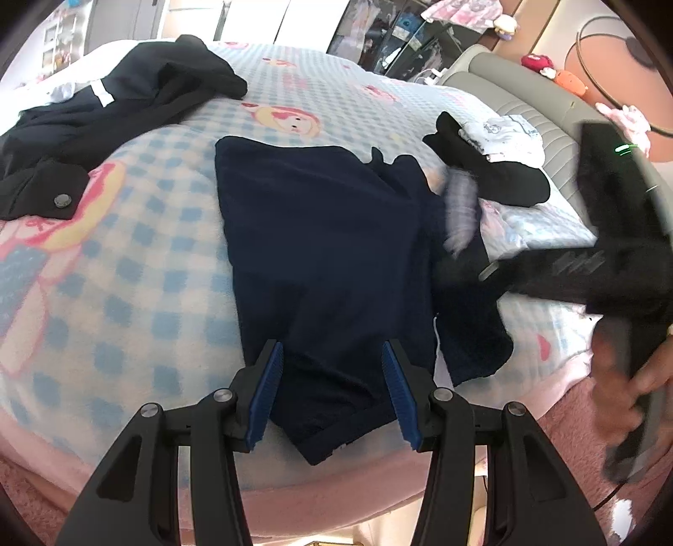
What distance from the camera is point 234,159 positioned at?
19.8 cm

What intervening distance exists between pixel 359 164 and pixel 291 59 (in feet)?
2.76

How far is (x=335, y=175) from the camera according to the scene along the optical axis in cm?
23.4

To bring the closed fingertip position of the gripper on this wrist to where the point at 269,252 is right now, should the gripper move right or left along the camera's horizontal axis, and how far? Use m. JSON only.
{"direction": "left", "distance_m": 0.037}

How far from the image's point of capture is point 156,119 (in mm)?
197

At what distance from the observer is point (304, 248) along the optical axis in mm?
168

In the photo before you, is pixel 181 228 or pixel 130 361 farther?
pixel 181 228

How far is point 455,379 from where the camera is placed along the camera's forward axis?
0.16 meters

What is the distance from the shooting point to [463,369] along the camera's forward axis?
16.3 cm

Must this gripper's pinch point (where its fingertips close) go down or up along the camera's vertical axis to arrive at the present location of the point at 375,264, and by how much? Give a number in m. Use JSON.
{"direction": "up", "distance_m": 0.045}

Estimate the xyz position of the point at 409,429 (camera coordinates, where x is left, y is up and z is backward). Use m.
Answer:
(-0.025, -0.047, -0.069)

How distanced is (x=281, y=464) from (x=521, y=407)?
0.10 metres

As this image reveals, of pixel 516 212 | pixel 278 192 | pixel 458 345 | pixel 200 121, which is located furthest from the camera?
pixel 516 212

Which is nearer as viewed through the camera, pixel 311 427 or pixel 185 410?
pixel 185 410

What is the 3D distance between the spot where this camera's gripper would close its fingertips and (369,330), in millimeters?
30

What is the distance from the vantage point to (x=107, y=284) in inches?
3.84

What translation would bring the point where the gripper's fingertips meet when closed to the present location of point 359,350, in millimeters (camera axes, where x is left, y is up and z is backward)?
(-16, -5, -9)

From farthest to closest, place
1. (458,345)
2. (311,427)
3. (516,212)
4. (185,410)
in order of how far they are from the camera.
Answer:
1. (516,212)
2. (458,345)
3. (311,427)
4. (185,410)

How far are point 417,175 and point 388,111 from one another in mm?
430

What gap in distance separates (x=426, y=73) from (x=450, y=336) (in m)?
1.69

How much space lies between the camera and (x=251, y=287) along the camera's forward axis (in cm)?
13.6

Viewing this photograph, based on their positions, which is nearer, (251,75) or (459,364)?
(459,364)

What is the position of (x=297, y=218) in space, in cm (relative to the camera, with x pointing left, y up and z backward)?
(2.4, 4.4, -18.4)

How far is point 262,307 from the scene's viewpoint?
132 mm

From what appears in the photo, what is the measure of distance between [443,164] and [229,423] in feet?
1.75

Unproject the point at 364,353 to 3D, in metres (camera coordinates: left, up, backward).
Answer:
(-0.019, -0.042, -0.139)

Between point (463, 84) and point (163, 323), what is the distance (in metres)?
1.56
